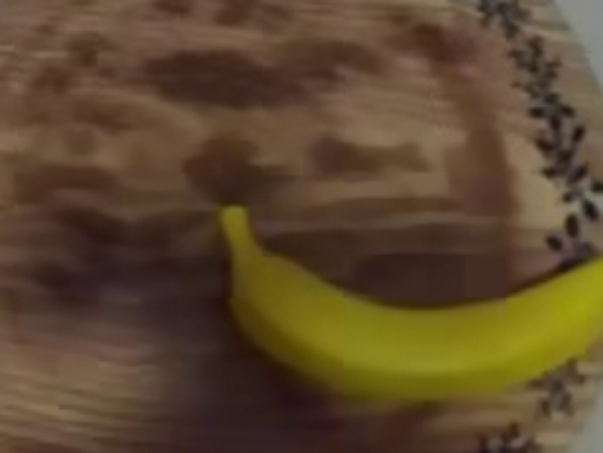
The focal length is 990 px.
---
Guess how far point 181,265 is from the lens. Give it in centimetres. 36.0cm
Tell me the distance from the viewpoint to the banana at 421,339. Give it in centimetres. 31.9cm
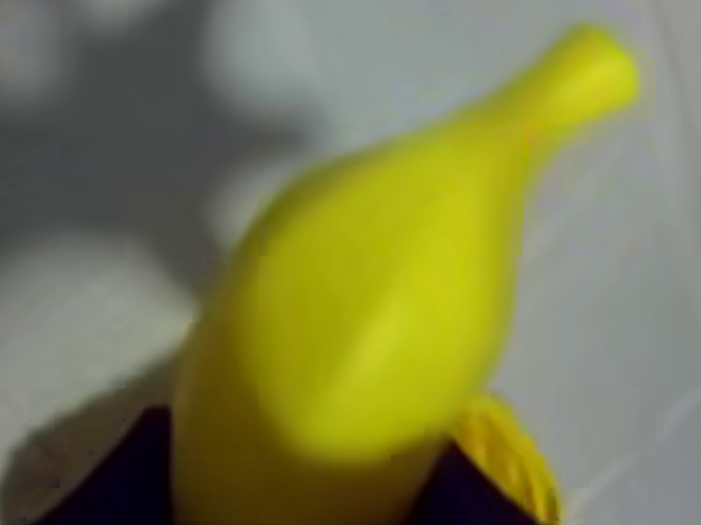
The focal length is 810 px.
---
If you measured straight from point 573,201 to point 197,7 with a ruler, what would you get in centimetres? 20.8cm
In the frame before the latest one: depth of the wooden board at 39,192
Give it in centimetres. 36.3cm
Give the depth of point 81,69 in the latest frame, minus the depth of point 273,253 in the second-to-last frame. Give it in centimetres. -8.4cm
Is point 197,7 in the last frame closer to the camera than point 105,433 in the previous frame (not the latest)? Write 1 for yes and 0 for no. 1
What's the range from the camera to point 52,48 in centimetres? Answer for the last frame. 27.2cm
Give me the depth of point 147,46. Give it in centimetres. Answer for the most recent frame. 28.6cm
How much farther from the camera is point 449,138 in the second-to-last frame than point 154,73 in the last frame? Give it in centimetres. 8.2cm
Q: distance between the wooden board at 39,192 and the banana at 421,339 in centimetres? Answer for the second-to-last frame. 15.3cm
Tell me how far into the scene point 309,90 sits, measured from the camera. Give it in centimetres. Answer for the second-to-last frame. 37.6cm
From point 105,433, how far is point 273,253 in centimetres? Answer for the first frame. 8.9cm
